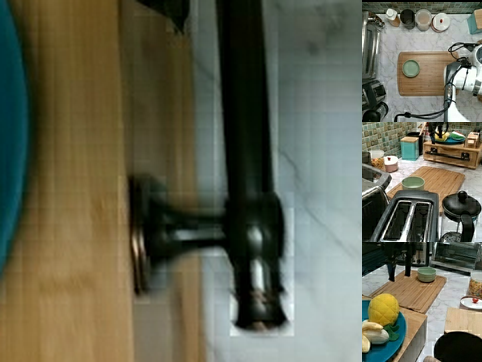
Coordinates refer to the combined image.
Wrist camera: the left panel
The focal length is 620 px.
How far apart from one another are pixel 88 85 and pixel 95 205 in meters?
0.05

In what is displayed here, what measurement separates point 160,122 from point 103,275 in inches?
4.07

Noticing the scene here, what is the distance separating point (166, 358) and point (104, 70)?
0.435 ft

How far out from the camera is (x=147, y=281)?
0.25m

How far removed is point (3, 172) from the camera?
225mm

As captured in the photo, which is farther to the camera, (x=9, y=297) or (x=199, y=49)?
(x=199, y=49)

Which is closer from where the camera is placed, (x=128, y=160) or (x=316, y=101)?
(x=128, y=160)

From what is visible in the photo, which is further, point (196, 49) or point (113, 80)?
point (196, 49)

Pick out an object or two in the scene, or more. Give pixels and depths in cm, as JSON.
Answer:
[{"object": "black bar handle", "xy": [245, 120], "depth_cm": 26.5}]

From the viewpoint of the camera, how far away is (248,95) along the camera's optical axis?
265mm

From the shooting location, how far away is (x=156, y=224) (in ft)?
0.84

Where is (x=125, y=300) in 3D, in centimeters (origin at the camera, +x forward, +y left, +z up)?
(23.2, 2.1, -4.4)

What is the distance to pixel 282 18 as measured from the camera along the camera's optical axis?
35.2 centimetres

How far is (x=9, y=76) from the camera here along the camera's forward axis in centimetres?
22.5

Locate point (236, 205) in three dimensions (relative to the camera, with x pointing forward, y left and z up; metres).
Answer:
(0.262, -0.024, -0.010)

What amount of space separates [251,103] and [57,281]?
108 millimetres

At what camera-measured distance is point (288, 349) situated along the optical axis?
34.4 cm

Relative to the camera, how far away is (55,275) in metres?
0.24
